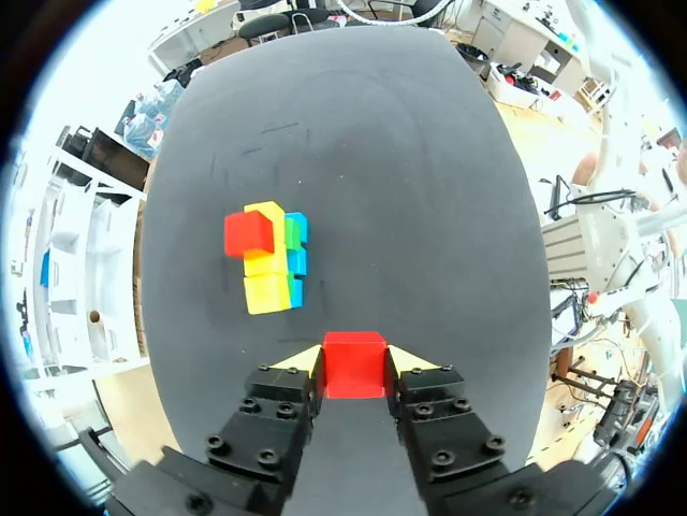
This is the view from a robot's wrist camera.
The held red cube at (354, 363) and the spot at pixel (479, 335) sit about twenty-one centimetres from each other.
The scene depth at the spot at pixel (238, 181) is twenty-eight centimetres.
The spot at pixel (381, 385) sits eleven centimetres from the camera.
Along the camera's viewing axis, the held red cube at (354, 363) is eleven centimetres out.
The range from the camera to the spot at pixel (204, 401) is twenty-four centimetres.
The distance from the camera to the spot at pixel (479, 335) is twenty-five centimetres.
